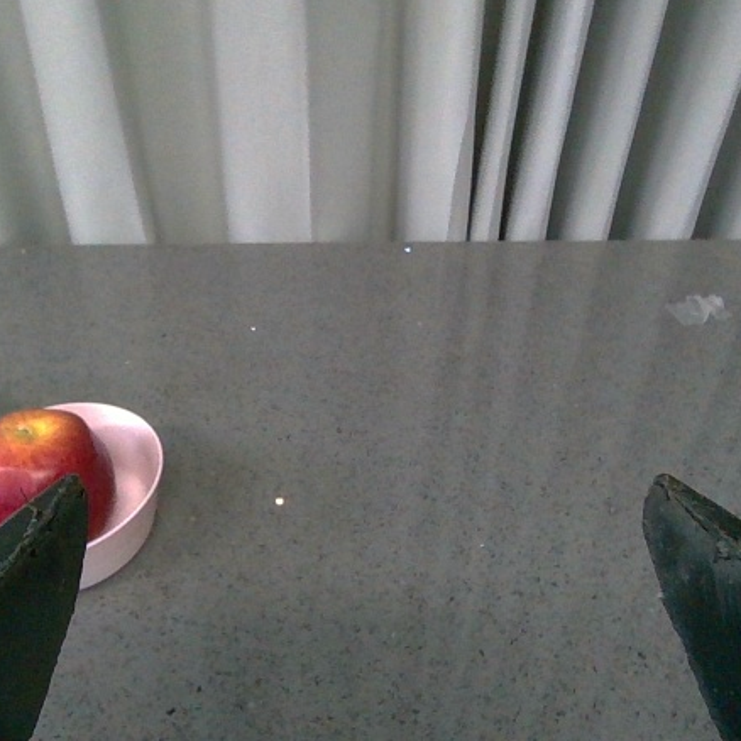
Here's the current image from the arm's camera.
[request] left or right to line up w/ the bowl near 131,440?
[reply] For the bowl near 131,440, it's left.
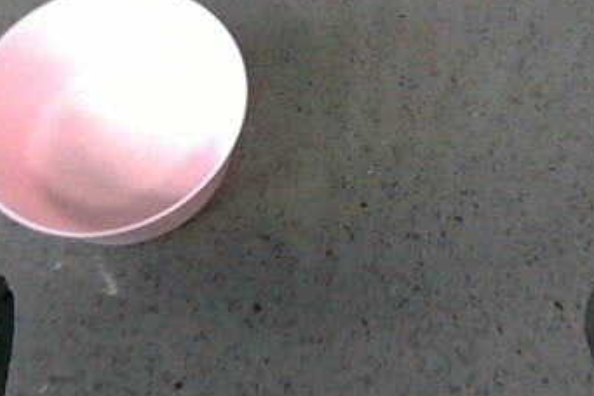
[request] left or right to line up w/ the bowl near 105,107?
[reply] For the bowl near 105,107, it's left.
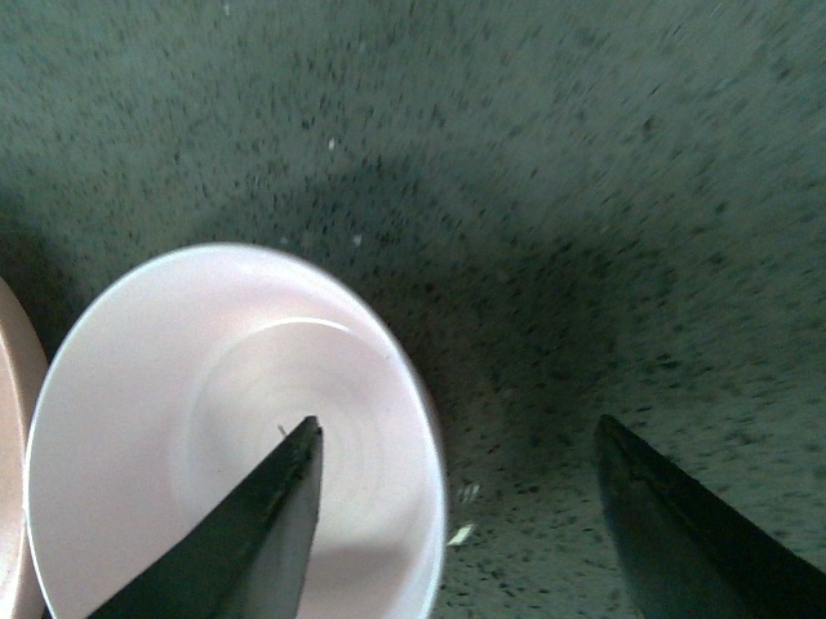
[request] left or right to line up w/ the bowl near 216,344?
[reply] For the bowl near 216,344, it's left.
